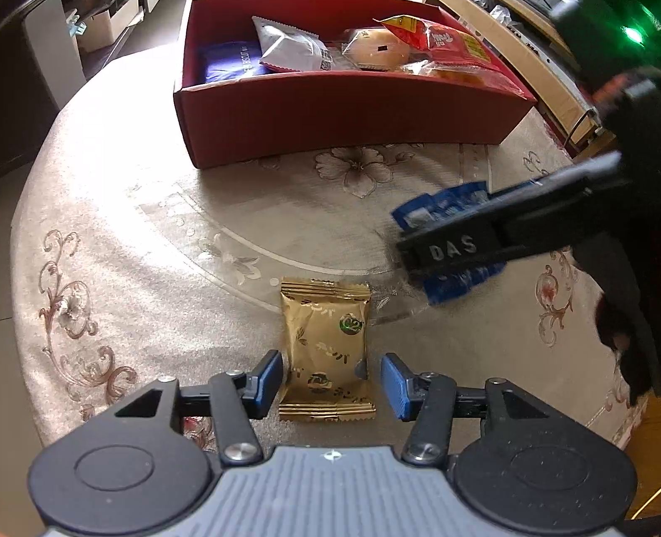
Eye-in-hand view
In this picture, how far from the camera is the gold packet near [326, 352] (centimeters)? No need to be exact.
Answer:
The camera is 14 cm from the gold packet near [326, 352].
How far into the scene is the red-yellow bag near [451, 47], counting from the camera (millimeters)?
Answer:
I'd say 169 mm.
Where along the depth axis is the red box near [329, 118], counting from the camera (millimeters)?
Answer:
Around 179 mm.
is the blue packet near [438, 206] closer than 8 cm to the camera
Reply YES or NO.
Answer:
NO
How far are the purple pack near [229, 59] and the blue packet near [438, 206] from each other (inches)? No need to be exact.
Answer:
Around 8 in.
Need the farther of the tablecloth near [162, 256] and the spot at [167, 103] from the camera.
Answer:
The spot at [167, 103], I'd say.
